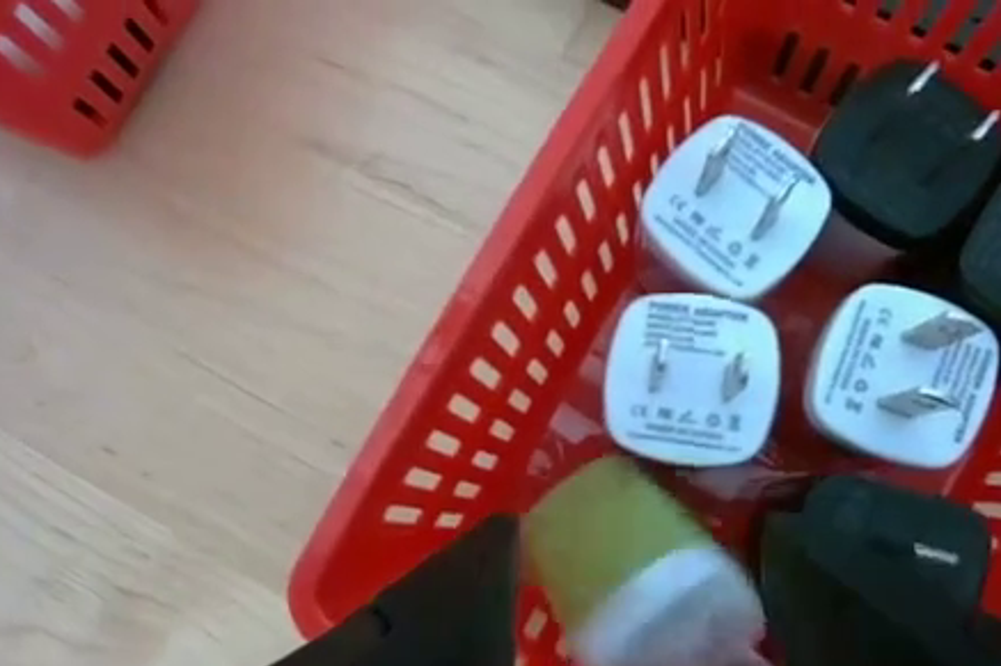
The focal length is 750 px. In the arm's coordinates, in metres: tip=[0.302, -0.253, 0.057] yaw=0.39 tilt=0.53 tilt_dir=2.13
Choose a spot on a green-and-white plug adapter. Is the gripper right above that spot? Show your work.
Green-and-white plug adapter: pixel (640, 587)
Where the gripper would land: (643, 544)
Error right in the image ≈ 0.000 m
Error up in the image ≈ -0.005 m
Image right, in the arm's axes = (cos(yaw), sin(yaw)) = (cos(0.39), sin(0.39)) = (0.925, 0.380)
Image up, in the arm's axes = (-sin(yaw), cos(yaw)) = (-0.380, 0.925)
Move = error right * image right + error up * image up = 0.000 * (0.925, 0.380) + (-0.005) * (-0.380, 0.925) = (0.002, -0.005) m
Target = tip + move = (0.302, -0.253) + (0.002, -0.005) = (0.304, -0.258) m
Distance to move = sqrt(0.002^2 + (-0.005)^2) = 0.005 m
Lined up (within 0.02 m)? 0.005 < 0.02, so yes
